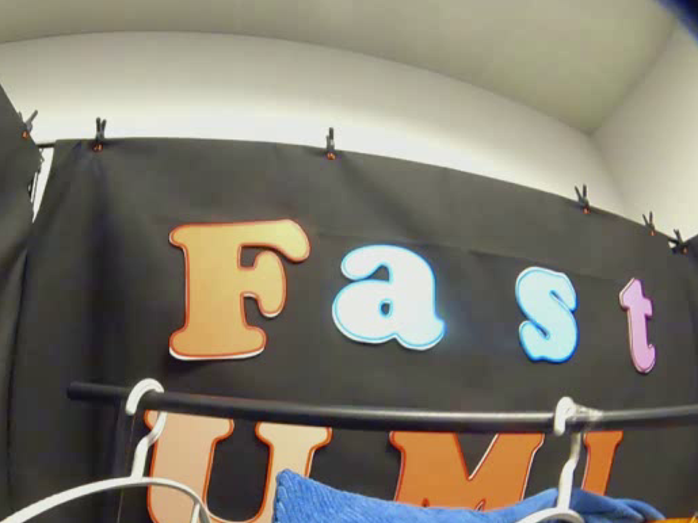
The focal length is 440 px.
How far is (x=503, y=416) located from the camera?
0.924 feet

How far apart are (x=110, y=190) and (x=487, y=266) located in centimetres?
84.7

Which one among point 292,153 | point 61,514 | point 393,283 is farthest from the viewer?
point 292,153

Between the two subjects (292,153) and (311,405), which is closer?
(311,405)

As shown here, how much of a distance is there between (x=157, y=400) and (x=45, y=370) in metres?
0.528

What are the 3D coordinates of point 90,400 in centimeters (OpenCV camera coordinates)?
(-20.0, 12.4, 27.9)

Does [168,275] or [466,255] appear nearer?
[168,275]

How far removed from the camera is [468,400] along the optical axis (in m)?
0.779

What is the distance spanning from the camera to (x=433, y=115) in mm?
2019

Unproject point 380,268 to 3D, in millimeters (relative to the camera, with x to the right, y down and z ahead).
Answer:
(63, 15, 874)

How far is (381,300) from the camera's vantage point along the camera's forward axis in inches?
32.93

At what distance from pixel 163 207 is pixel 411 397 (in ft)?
2.111

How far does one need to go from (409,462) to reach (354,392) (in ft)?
0.589

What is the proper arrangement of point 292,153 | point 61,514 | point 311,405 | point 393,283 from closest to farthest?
point 311,405
point 61,514
point 393,283
point 292,153

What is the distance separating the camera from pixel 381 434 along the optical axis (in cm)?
71.7

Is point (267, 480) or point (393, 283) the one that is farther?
point (393, 283)

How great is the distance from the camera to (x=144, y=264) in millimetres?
751

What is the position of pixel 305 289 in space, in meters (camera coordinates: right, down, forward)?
(-0.081, 0.059, 0.808)

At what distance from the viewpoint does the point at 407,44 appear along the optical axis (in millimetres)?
2268

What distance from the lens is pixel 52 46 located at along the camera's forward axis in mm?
1637

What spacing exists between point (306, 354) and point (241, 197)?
397mm

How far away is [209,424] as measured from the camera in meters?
0.637

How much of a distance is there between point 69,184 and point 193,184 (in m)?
0.288
